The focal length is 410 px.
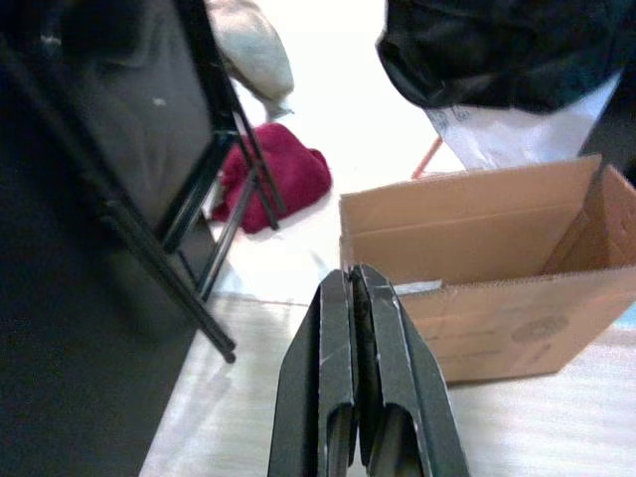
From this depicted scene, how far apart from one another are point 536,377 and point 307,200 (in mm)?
693

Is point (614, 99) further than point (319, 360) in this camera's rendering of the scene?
Yes

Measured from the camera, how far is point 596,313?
58.8cm

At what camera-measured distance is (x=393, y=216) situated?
0.64 metres

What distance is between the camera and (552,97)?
0.73 m

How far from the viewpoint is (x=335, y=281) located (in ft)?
0.30

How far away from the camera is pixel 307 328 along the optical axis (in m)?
0.08

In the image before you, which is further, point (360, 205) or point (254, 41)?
point (254, 41)

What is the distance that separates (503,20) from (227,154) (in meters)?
0.56

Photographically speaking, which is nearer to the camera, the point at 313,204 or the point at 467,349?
the point at 467,349

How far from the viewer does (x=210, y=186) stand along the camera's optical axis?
777 millimetres

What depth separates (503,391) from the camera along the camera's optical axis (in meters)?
0.78

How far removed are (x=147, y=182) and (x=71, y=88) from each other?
0.19 m

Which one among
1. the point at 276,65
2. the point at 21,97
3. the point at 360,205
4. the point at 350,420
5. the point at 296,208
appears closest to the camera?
the point at 350,420

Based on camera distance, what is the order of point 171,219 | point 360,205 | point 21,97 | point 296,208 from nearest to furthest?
point 21,97, point 360,205, point 171,219, point 296,208

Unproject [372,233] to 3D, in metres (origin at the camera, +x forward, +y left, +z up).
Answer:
(0.659, -0.082, 0.005)

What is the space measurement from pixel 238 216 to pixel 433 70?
0.49 metres

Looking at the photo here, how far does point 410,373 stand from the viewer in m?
0.07

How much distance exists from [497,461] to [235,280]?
2.188ft

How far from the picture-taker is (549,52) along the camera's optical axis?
26.55 inches

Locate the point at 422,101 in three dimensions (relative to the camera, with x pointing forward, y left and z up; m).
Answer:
(0.801, -0.200, 0.264)

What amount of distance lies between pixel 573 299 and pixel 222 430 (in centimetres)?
64.7

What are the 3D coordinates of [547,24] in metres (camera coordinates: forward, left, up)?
(0.647, -0.360, 0.337)
